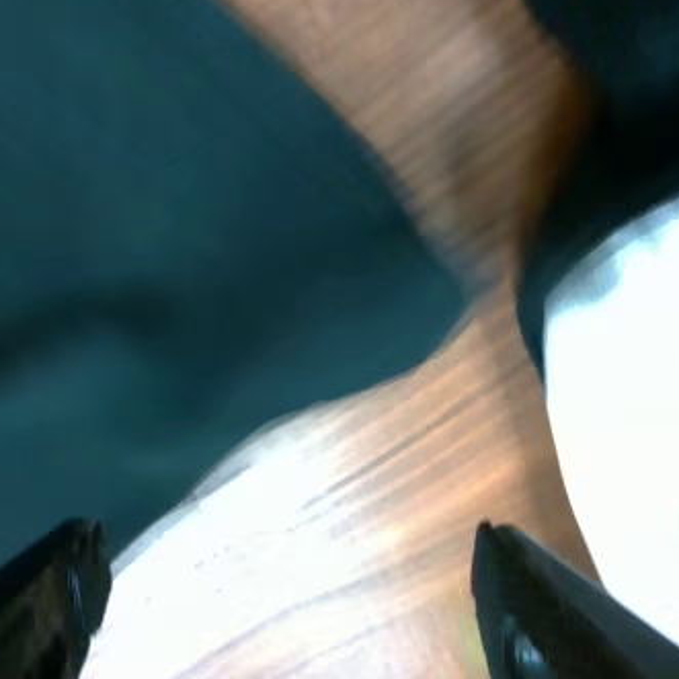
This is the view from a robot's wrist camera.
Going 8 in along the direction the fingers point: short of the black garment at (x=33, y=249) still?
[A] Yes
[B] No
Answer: [B]
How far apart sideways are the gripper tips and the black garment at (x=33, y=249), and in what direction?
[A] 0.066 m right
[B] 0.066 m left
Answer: [B]
